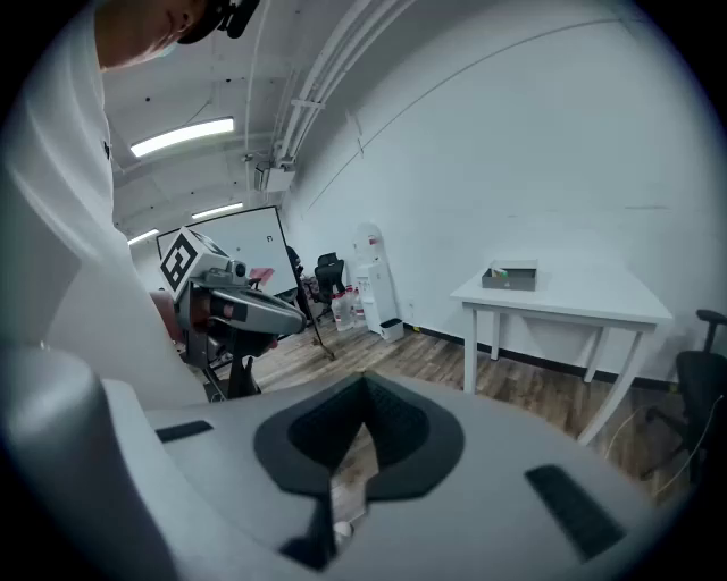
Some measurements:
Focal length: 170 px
what's the real distance the surface at (462, 175) to the surface at (257, 270)
Write numbers in words.

one hundred eighty-three centimetres

Please give distance of the surface at (293, 237) from the surface at (479, 167). Write numbers in words.

four hundred thirty-five centimetres

Say the depth of the surface at (293, 237). Write numbers in words.

four hundred twenty-seven centimetres

Measure how far the surface at (304, 177) and the surface at (420, 305) are from each other. Write numbers in words.

two hundred ninety-eight centimetres

Compute the depth of the surface at (462, 175) in camera coordinates. Write numbers in words.

ninety-six centimetres

